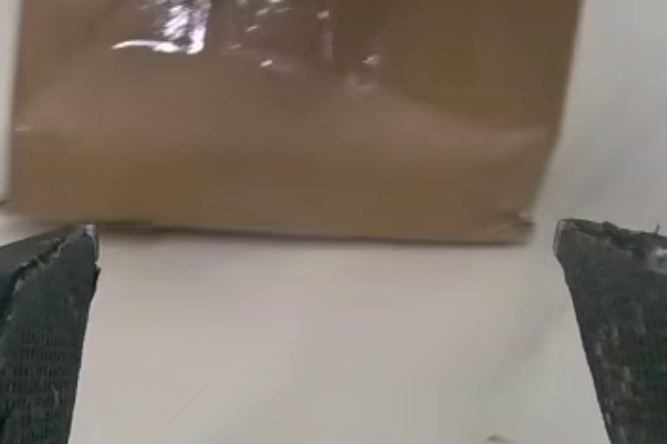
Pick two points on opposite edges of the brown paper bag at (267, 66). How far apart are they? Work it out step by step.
Actual size ≈ 19.6 cm
Edge pixels: (19, 47), (564, 89)
Apparent size = √((564 - 19)² + (89 - 47)²) = 547 px
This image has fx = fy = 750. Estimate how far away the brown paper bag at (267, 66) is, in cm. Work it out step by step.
Depth = focal length · actual size / apparent size = 750 · 19.6 / 547 = 26.9 cm
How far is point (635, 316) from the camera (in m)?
0.082
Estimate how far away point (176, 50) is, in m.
0.265
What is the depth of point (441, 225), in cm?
28.8
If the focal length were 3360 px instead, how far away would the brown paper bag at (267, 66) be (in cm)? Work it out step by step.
Depth = focal length · actual size / apparent size = 3360 · 19.6 / 547 = 120.4 cm
